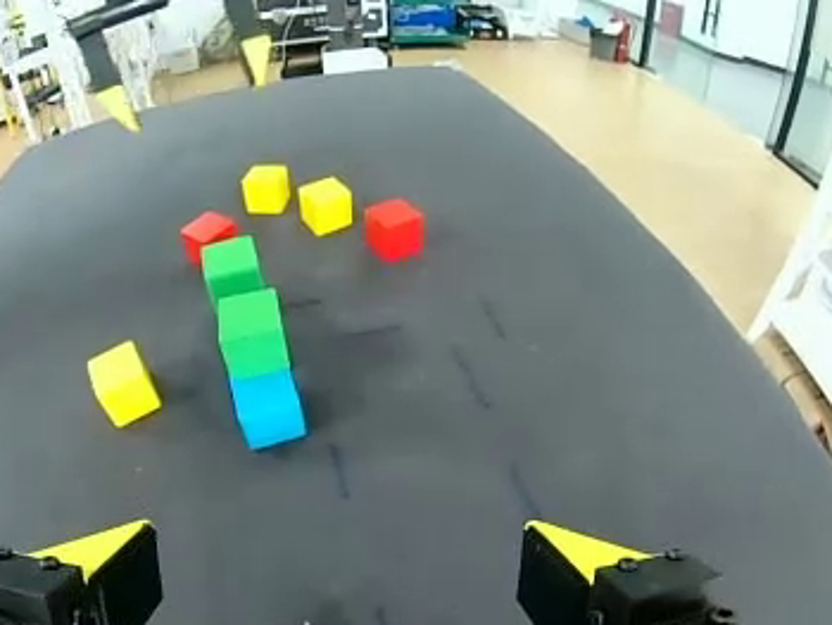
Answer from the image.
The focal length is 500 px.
What gripper opening do I need for the green cube @ x=255, y=348?

It's about 30 millimeters across.

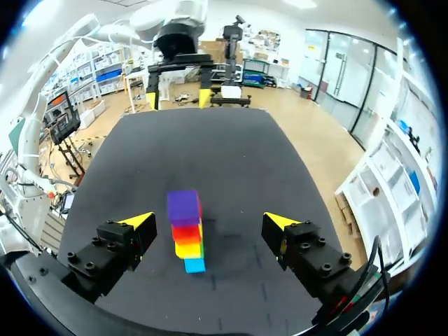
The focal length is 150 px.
What gripper opening do I need for the purple cube @ x=183, y=202?

It's about 36 millimeters across.

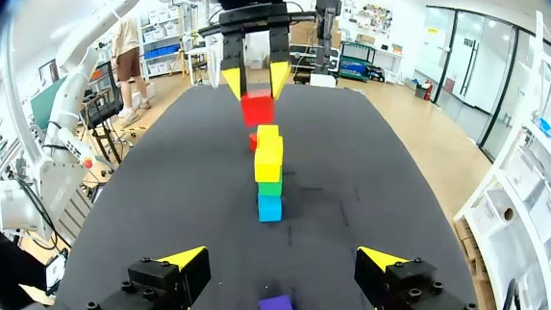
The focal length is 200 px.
What gripper opening do I need for the yellow cube @ x=267, y=159?

It's about 32 millimeters across.

